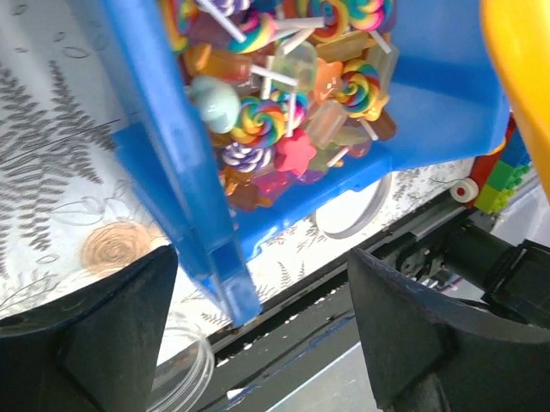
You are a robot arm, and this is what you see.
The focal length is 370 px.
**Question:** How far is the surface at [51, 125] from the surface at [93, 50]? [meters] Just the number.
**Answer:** 0.039

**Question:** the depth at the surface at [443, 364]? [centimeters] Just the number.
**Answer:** 7.2

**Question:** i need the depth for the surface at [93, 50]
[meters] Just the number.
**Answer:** 0.162

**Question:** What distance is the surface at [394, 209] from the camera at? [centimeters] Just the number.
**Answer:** 36.9

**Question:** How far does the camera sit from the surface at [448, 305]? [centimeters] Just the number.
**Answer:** 8.8

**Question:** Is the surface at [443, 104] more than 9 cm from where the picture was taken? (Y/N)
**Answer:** Y

